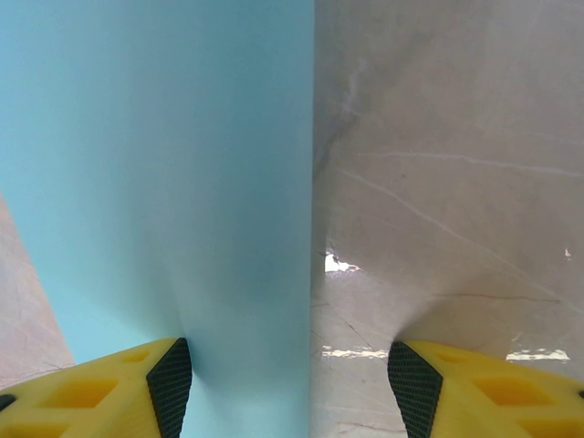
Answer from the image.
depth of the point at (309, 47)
6.2cm, roughly.

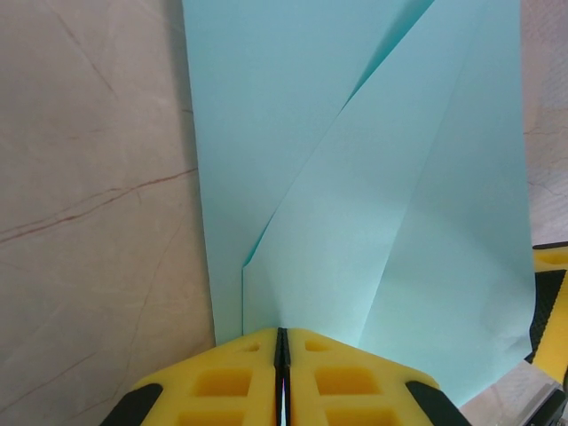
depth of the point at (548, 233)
20.6cm, roughly.

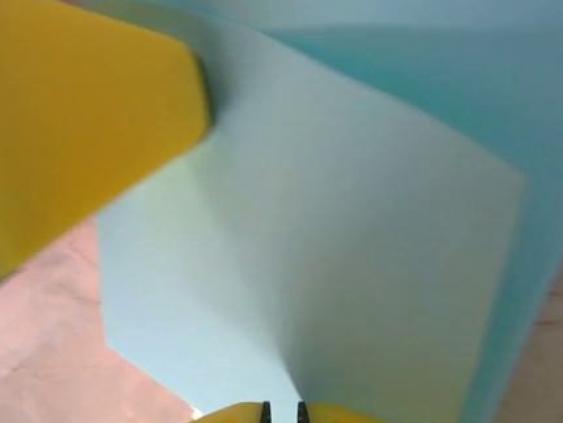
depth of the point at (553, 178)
6.4cm, roughly.

